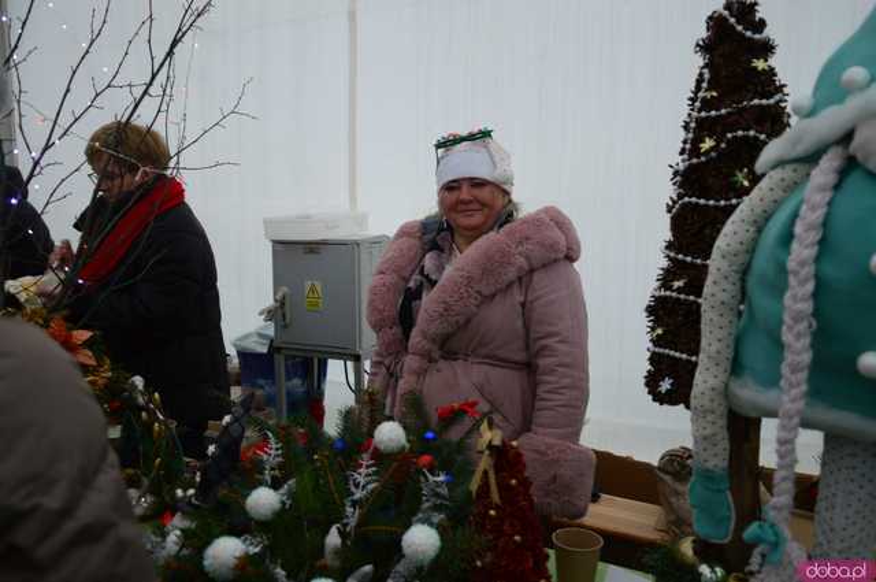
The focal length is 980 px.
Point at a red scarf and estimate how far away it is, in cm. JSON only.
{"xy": [132, 229], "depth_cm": 304.3}
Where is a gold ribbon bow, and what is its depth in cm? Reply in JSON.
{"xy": [487, 459], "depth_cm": 180.6}
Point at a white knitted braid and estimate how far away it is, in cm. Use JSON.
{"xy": [798, 347], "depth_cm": 171.0}
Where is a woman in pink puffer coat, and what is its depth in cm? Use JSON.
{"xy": [489, 319], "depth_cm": 260.8}
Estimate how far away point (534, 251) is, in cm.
259.6
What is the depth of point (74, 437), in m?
1.42
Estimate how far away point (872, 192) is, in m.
1.69
